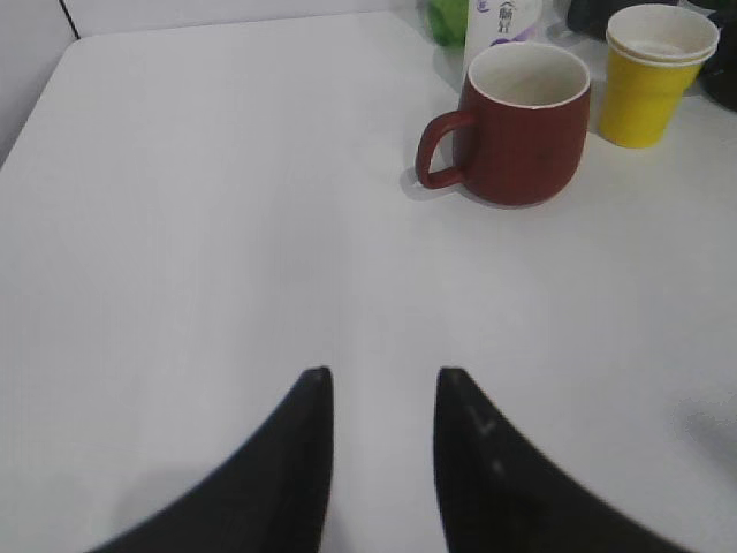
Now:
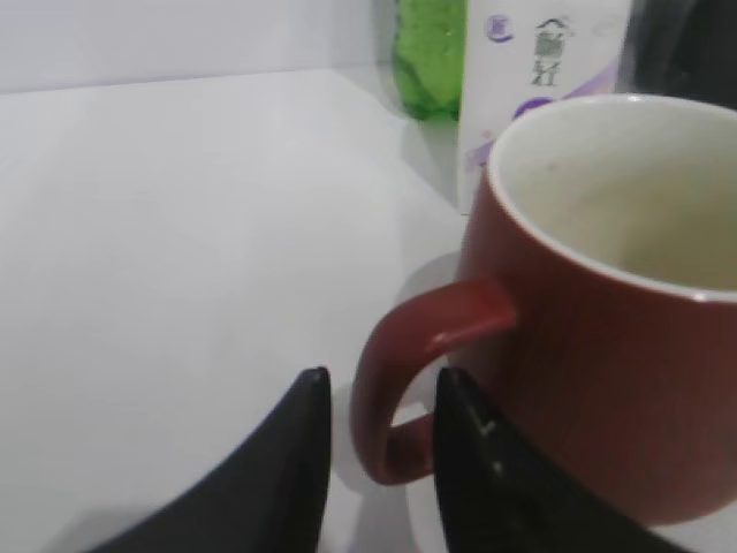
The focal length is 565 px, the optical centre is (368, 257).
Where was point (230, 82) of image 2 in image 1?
[329, 18]
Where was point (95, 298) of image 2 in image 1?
[292, 130]
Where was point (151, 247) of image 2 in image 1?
[310, 109]
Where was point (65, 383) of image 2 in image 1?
[293, 159]
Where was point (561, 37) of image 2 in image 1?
[511, 10]
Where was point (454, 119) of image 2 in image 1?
[462, 46]
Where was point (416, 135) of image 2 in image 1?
[441, 54]
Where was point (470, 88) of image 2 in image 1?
[469, 32]
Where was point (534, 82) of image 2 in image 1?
[499, 31]
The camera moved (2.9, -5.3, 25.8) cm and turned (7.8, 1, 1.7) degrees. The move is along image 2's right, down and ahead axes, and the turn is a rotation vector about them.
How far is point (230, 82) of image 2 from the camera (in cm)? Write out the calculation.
Same point in image 1: (329, 18)
Lens distortion: small
Corrected for the turn = (329, 18) rotated by (-7.8, -1, -1.7) degrees = (315, 105)
Parallax in x = 315 - 230 = 85 px
Pixels from centre = 315 - 368 = -53 px
Depth = (focal length * move right - pixels from centre * move ahead) / parallax = (565 * 2.9 - (-53) * 25.8) / 85 = (1638.5 - (-1367.4)) / 85 = 3005.9 / 85 = 35.4 cm
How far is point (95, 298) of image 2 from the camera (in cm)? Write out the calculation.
Same point in image 1: (292, 130)
Lens distortion: small
Corrected for the turn = (292, 130) rotated by (-7.8, -1, -1.7) degrees = (281, 211)
Parallax in x = 281 - 95 = 186 px
Pixels from centre = 281 - 368 = -87 px
Depth = (focal length * move right - pixels from centre * move ahead) / parallax = (565 * 2.9 - (-87) * 25.8) / 186 = (1638.5 - (-2244.6)) / 186 = 3883.1 / 186 = 20.9 cm
